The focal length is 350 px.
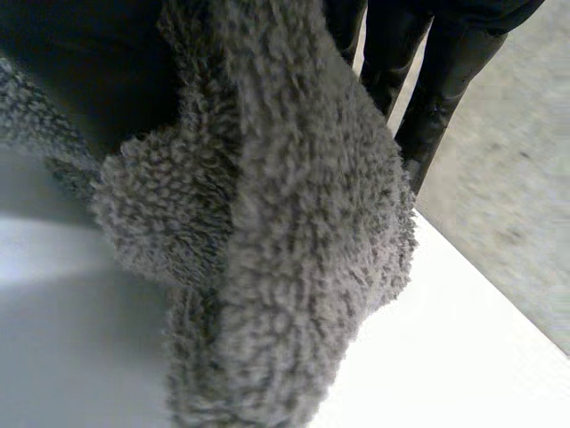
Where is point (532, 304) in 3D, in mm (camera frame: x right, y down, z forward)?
(369, 138, 512)

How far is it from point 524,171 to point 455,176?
0.303 ft

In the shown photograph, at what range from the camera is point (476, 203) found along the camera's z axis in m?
0.547

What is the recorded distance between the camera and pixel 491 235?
1.764 feet

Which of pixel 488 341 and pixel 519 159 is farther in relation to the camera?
pixel 519 159

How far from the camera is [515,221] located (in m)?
0.521

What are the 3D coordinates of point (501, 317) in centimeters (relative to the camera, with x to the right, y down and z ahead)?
(25.3, 12.3, 40.0)

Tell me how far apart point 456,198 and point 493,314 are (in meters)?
0.227

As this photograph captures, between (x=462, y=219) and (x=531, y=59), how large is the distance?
0.825 ft

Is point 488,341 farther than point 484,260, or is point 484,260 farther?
point 484,260

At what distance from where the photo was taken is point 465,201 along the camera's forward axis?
1.826ft

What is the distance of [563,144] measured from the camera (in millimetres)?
488

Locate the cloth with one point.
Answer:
(294, 223)

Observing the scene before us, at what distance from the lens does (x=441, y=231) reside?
57.6cm

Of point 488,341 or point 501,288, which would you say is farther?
point 501,288

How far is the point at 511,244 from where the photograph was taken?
0.524 m

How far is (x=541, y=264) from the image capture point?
1.655 feet

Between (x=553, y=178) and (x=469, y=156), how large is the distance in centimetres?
11.4
